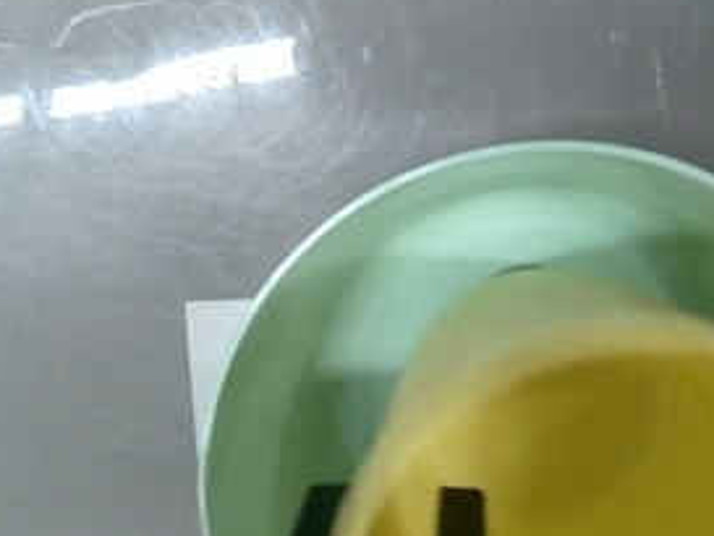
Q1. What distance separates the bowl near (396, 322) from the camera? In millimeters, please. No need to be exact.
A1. 212 millimeters

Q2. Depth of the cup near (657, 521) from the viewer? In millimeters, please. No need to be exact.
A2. 184 millimeters

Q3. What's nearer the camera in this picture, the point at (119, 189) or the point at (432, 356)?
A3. the point at (432, 356)

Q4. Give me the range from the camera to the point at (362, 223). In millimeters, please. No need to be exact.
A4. 199 millimeters

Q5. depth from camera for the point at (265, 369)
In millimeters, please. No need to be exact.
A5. 198 millimeters

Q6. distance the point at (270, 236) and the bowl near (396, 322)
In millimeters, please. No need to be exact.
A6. 32 millimeters

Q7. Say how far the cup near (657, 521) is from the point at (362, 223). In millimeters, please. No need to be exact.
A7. 79 millimeters

